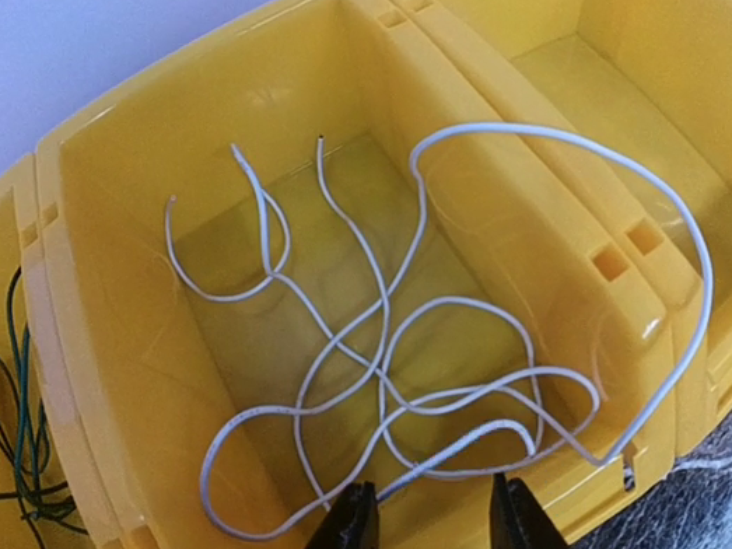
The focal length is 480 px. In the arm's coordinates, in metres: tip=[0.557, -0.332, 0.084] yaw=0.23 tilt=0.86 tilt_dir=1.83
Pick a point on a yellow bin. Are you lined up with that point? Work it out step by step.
Yellow bin: pixel (582, 20)
Where the gripper would land if it went straight down: (440, 487)
Offset right in the picture ~ 0.077 m
Offset up in the picture ~ 0.200 m
Picture right, in the arm's axes = (cos(yaw), sin(yaw)) = (cos(0.23), sin(0.23)) = (0.974, 0.228)
Picture up, in the arm's axes = (-sin(yaw), cos(yaw)) = (-0.228, 0.974)
Move = offset right * picture right + offset up * picture up = 0.077 * (0.974, 0.228) + 0.200 * (-0.228, 0.974) = (0.029, 0.212) m
New position = tip + move = (0.557, -0.332) + (0.029, 0.212) = (0.586, -0.120) m
Distance to move = sqrt(0.029**2 + 0.212**2) = 0.214 m
Lined up (within 0.02 m)? 0.214 >= 0.02, so no
